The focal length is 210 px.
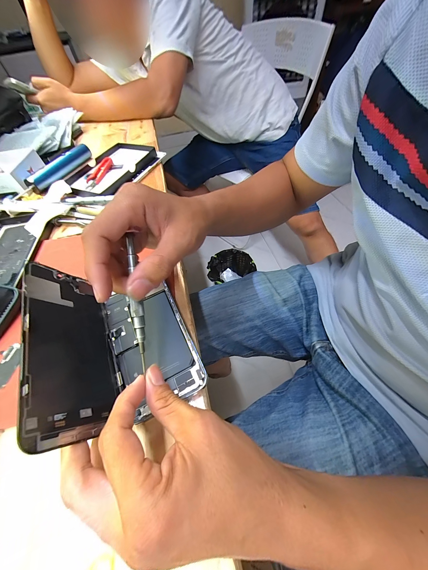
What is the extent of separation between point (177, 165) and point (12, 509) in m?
1.001

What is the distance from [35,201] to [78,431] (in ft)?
1.389

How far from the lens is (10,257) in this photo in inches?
12.35

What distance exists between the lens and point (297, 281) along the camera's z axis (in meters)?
0.387

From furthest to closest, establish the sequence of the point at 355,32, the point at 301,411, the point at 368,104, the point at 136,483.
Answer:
the point at 355,32, the point at 301,411, the point at 368,104, the point at 136,483

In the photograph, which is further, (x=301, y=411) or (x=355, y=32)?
(x=355, y=32)

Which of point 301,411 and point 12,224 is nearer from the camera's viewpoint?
point 301,411

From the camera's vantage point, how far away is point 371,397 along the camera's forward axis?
0.280 meters

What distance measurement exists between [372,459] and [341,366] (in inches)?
4.10

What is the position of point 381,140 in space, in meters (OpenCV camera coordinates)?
(0.153, -0.133, 0.196)

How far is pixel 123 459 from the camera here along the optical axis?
115 millimetres

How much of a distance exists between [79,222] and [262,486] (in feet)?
1.284

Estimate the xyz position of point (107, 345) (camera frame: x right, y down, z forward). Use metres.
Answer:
(-0.104, 0.059, 0.209)

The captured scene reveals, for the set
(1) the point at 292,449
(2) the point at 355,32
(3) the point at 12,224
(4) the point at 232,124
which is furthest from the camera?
(2) the point at 355,32

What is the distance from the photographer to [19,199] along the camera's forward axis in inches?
15.22

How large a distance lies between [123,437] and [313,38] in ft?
3.890

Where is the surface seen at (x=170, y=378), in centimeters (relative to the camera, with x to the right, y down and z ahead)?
(-3.9, 8.5, 19.4)

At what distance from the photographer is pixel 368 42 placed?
0.193 meters

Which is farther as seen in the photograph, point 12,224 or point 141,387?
point 12,224

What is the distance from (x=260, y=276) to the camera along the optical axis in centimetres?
41.5

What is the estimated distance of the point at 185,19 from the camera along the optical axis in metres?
0.505

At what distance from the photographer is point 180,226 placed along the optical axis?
0.583 feet

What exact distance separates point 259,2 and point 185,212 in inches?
60.90
